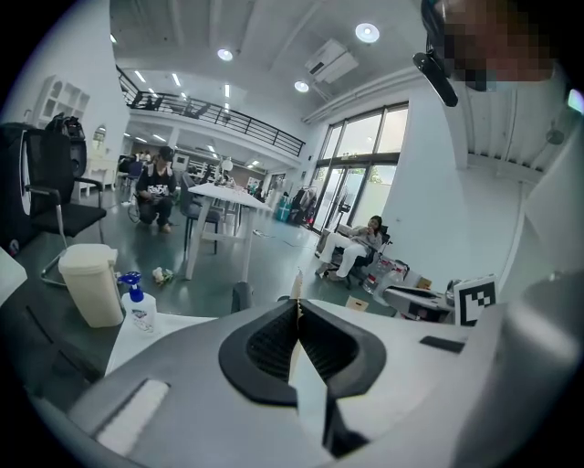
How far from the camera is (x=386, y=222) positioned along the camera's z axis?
2.328 metres

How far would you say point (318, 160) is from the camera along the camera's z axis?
4.825 meters

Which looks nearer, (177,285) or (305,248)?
(177,285)

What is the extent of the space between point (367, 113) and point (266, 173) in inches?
200.71

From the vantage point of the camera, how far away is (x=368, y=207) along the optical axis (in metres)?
3.046

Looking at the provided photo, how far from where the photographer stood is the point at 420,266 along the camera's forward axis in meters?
1.718

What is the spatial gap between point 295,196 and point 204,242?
13.376 ft

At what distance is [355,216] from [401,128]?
8.182 ft

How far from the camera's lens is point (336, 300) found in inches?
55.23

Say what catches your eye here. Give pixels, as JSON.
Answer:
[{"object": "blue-capped pump bottle", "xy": [135, 306]}, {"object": "beige bin", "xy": [89, 283]}]

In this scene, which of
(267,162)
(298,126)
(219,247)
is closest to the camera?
(219,247)

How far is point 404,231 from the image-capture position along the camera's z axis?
6.640 feet

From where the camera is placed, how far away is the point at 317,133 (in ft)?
15.607

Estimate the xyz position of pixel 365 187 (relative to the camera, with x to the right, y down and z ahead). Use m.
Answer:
(1.803, -1.139, 3.170)

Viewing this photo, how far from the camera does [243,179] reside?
633.1 cm

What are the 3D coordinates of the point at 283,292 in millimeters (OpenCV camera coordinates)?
(-101, 577, 1264)

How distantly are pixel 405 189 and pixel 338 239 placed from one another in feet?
5.588

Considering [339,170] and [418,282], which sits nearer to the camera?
[418,282]
